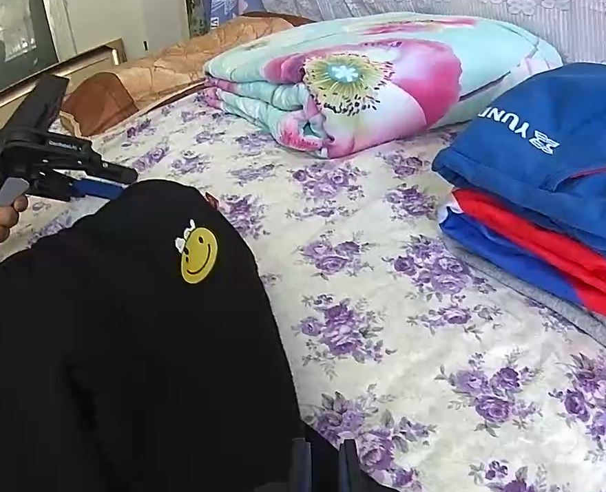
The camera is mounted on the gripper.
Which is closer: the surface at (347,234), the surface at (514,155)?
surface at (514,155)
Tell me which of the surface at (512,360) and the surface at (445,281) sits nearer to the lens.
surface at (512,360)
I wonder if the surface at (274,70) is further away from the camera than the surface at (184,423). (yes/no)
Yes.
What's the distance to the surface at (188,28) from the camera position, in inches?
64.3
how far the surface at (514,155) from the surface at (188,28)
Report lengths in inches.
69.3
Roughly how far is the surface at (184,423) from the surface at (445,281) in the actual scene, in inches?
8.0
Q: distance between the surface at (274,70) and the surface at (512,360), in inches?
16.6
